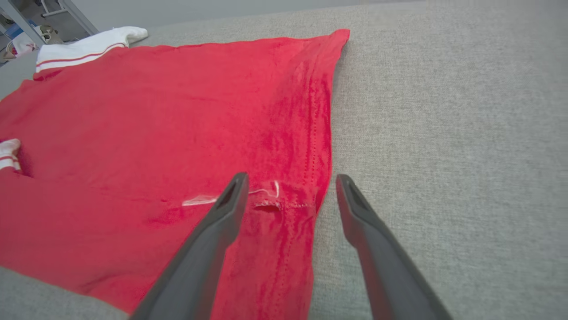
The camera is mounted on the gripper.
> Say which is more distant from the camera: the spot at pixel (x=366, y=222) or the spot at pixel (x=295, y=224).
The spot at pixel (x=295, y=224)
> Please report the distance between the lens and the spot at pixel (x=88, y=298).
138 millimeters
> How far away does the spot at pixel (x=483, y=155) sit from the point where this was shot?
132 millimeters
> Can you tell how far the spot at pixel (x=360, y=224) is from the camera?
77 millimeters
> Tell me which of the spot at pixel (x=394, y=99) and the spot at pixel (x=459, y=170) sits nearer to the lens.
The spot at pixel (x=459, y=170)
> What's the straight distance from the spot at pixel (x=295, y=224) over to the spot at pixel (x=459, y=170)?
105 millimeters
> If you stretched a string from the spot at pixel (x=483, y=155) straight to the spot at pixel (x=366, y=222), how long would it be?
113 millimeters
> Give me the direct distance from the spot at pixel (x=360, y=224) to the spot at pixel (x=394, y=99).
124 millimeters
